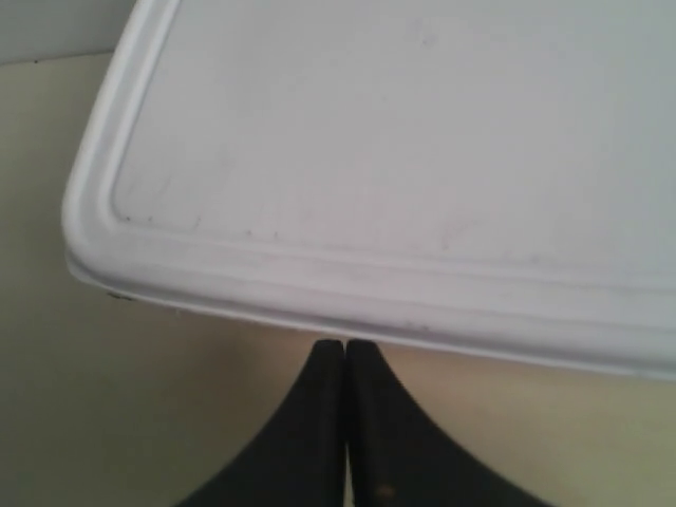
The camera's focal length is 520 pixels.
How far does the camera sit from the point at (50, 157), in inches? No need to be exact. 10 in
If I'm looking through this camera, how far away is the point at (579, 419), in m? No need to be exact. 0.14 m
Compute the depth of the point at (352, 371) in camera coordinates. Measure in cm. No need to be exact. 10 cm
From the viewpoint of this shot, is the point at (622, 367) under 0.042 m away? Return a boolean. false
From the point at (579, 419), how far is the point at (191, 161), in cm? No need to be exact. 12 cm
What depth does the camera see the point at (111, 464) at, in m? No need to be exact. 0.19 m
